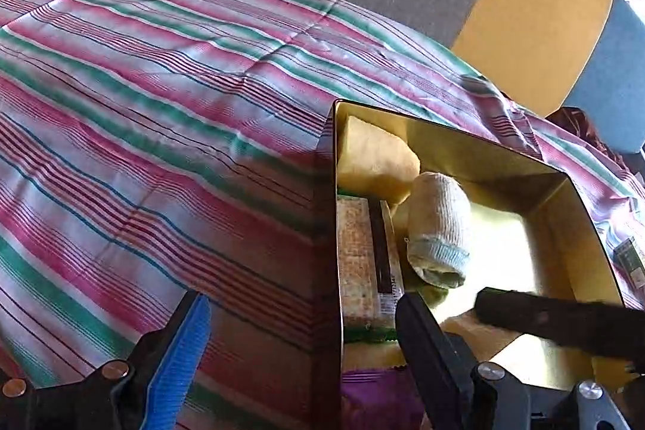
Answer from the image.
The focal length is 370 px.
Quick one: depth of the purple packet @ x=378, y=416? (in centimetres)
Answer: Around 14.3 centimetres.
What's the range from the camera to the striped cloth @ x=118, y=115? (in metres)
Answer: The depth is 0.271 metres.
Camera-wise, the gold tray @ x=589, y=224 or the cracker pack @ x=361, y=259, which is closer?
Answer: The cracker pack, by the look of it.
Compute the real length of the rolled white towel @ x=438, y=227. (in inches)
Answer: Estimated 3.1 inches.
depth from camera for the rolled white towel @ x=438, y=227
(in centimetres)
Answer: 22.4 centimetres from the camera.
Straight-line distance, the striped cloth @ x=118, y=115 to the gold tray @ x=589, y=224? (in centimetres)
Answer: Just about 44.4 centimetres.
